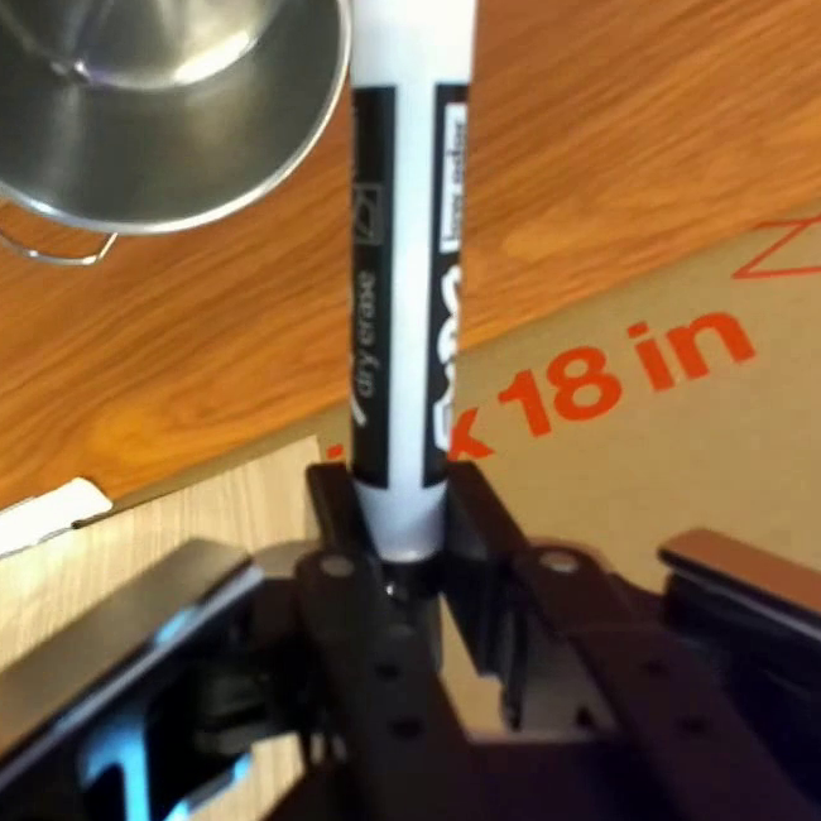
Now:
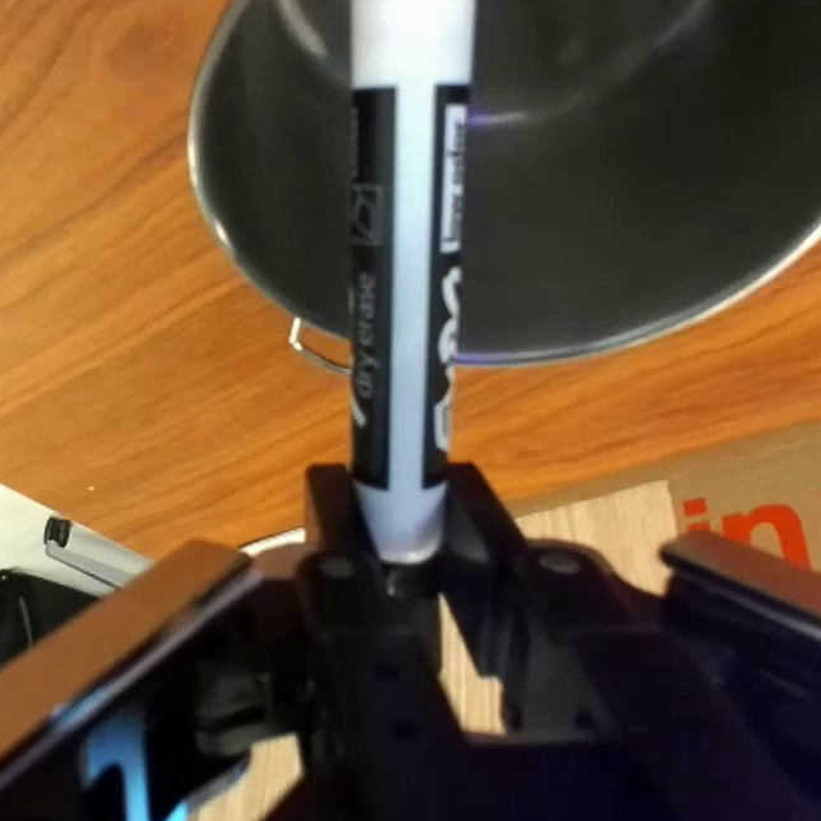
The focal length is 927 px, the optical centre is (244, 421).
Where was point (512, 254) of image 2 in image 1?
[153, 167]
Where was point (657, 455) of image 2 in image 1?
[306, 410]
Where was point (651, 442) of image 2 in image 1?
[300, 398]
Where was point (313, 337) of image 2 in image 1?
[20, 290]
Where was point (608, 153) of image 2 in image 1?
[222, 105]
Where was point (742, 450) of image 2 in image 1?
hidden
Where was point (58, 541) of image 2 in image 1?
out of view
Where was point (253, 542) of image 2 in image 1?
out of view
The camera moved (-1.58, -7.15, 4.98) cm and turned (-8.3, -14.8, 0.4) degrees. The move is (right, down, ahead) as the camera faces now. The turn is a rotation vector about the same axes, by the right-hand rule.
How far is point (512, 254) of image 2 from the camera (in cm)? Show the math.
In image 1: (153, 167)
Lens distortion: small
Corrected for the turn = (153, 167) rotated by (8.3, 14.8, -0.4) degrees = (394, 12)
Shift in y = 12 - 254 = -242 px
Pixels from centre = 12 - 421 = -409 px
Depth = (focal length × move down - pixels from centre × move ahead) / shift = (927 × (-7.15) - (-409) × 4.98) / (-242) = (-6628.05 - (-2036.82)) / (-242) = -4591.23 / (-242) = 19.0 cm
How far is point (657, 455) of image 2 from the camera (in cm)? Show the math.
In image 1: (306, 410)
Lens distortion: small
Corrected for the turn = (306, 410) rotated by (8.3, 14.8, -0.4) degrees = (559, 268)
Shift in y = 268 - 455 = -187 px
Pixels from centre = 268 - 421 = -153 px
Depth = (focal length × move down - pixels from centre × move ahead) / shift = (927 × (-7.15) - (-153) × 4.98) / (-187) = (-6628.05 - (-761.94)) / (-187) = -5866.11 / (-187) = 31.4 cm
